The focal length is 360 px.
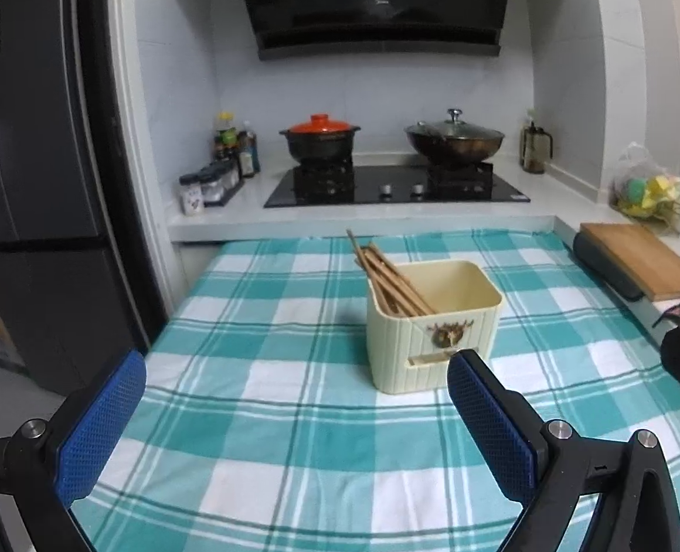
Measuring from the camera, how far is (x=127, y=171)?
721 millimetres

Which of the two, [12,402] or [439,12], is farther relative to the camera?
[12,402]

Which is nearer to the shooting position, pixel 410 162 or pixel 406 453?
pixel 406 453

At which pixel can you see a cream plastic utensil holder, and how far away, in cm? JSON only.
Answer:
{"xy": [432, 329], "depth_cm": 39.6}

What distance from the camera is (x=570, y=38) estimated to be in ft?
2.611

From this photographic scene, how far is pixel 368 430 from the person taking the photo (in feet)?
1.309

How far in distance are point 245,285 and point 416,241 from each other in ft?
1.312

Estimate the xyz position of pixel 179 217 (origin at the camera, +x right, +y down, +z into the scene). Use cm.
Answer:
(-43.2, -15.5, 89.9)

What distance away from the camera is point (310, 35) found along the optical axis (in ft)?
3.340

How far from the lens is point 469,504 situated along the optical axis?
0.984ft

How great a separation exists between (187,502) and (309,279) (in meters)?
0.479

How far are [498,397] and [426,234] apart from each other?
2.609 feet

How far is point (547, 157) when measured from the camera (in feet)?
3.712

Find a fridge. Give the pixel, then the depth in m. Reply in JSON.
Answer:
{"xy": [28, 153], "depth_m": 0.702}

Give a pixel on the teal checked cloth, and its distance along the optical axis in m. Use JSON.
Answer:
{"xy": [298, 446], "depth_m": 0.379}

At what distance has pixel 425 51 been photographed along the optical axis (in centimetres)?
106.7

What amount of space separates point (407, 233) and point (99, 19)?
90.3cm

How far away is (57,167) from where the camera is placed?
2.377ft

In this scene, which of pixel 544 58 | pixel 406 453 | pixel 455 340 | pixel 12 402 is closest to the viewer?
pixel 406 453

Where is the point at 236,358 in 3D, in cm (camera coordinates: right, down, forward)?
(-15.0, 12.5, 51.1)
